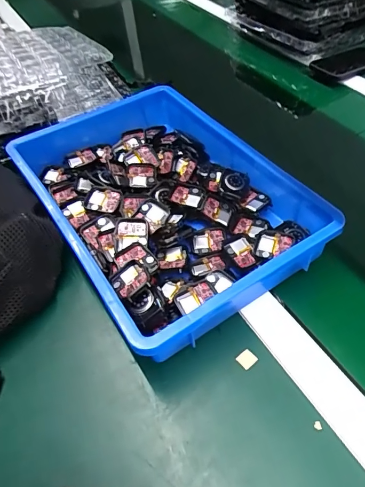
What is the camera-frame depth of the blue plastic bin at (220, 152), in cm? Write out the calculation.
Edge pixels: (116, 101), (245, 307)
Physical span parallel to the image plane: about 30.2 cm
Span in the image = sqrt((245 - 116)^2 + (307 - 101)^2) = 243 px
Focal length: about 390 px
Depth = focal length * physical span / span in the image = 390 * 30.2 / 243 = 48.5 cm
